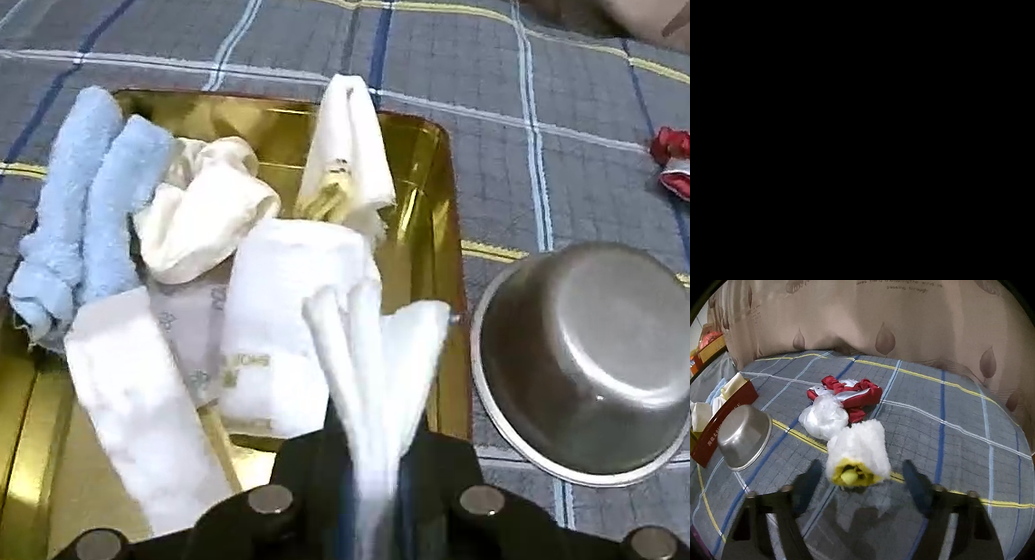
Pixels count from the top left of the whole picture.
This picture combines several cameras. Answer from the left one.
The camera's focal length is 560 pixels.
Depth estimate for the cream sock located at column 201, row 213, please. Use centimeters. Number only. 21.9
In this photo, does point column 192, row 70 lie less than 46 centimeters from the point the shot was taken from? yes
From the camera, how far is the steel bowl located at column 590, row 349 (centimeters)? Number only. 21.1
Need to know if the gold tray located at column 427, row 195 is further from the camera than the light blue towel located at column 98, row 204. yes
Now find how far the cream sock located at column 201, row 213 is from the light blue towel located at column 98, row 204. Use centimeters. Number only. 4.3
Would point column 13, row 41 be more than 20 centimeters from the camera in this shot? yes
